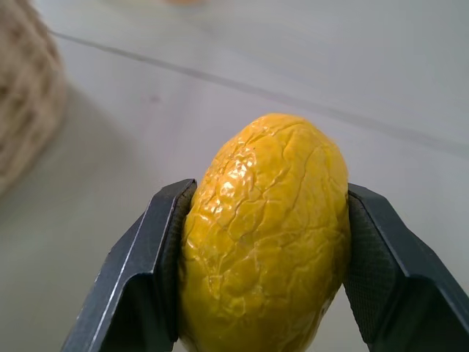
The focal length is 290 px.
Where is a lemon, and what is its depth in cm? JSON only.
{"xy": [266, 254], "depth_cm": 6.0}
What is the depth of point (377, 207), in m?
0.073
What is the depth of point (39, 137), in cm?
16.5
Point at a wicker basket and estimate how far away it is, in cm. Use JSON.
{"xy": [31, 72], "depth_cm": 15.2}
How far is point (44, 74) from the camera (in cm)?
16.0
